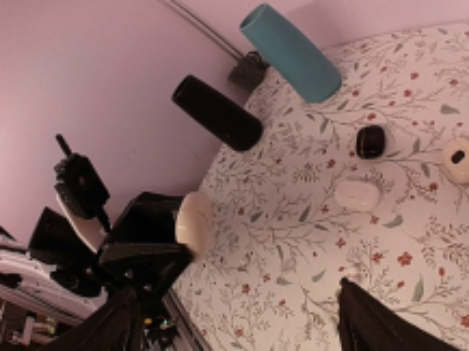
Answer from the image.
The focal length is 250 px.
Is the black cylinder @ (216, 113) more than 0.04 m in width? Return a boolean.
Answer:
true
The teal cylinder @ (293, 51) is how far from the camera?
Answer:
0.393 m
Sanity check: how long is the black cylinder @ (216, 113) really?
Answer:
0.222 m
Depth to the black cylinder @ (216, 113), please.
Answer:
0.531 m
